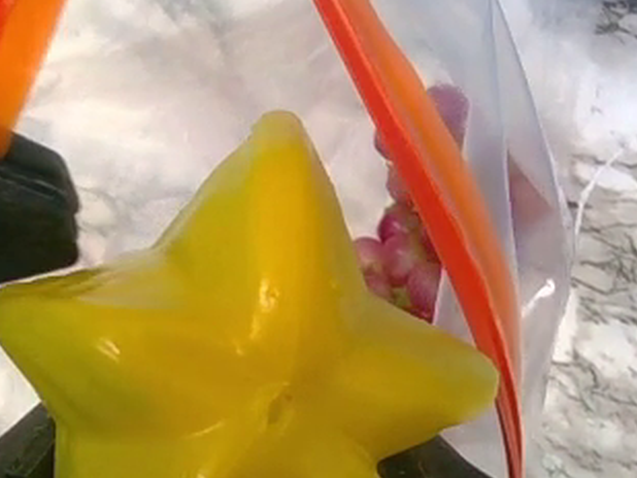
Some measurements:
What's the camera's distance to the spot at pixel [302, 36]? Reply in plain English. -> The spot at pixel [302, 36] lies at roughly 39.5 cm from the camera.
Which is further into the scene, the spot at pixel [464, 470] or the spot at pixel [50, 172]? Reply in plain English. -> From the camera's viewpoint, the farther of the spot at pixel [464, 470] and the spot at pixel [50, 172] is the spot at pixel [50, 172].
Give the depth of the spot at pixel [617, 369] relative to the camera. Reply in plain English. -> The z-distance from the camera to the spot at pixel [617, 369] is 33.4 cm.
